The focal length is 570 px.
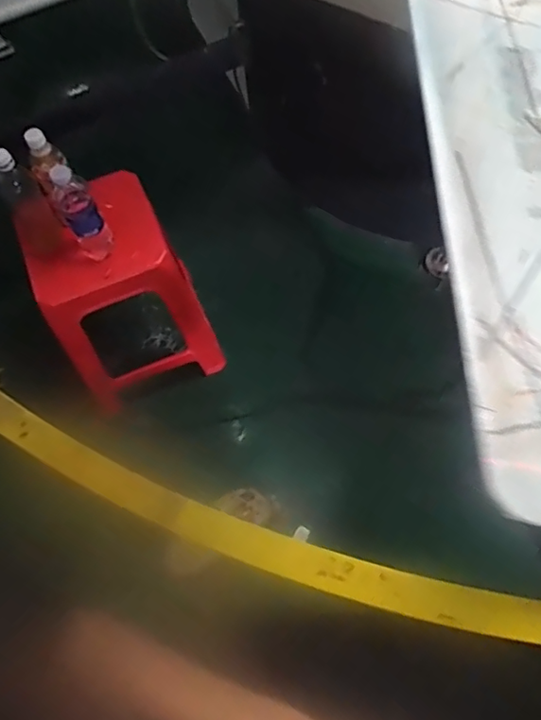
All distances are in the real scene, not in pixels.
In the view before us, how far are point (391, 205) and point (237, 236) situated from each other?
20.77 inches

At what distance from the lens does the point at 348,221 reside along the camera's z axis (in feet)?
6.345

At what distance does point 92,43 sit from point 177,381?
78.4 cm

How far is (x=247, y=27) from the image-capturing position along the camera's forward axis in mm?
1316

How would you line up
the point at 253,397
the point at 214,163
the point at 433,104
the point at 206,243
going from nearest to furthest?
the point at 433,104 → the point at 253,397 → the point at 214,163 → the point at 206,243

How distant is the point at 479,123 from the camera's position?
0.634 m

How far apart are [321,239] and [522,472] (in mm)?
1584

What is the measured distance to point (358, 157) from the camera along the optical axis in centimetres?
181.5

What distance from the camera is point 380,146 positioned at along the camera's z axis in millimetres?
1788

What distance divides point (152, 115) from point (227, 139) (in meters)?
0.284

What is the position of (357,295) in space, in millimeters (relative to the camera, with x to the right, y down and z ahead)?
(243, -180, 1572)

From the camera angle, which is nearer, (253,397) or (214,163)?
(253,397)

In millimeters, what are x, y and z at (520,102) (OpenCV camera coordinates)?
(285, -293, 645)

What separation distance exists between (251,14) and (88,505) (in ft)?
4.028

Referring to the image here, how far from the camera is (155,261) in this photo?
110.8 cm

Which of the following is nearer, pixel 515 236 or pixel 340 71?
pixel 515 236

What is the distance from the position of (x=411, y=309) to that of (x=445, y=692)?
92.9cm

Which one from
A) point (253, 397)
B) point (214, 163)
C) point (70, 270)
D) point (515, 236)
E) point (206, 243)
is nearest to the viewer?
point (515, 236)

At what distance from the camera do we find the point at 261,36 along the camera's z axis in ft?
4.451

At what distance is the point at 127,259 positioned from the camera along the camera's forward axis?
1111 millimetres

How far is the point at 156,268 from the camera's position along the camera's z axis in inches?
43.65

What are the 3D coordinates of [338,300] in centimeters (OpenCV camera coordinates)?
(18.8, -16.4, 157.8)
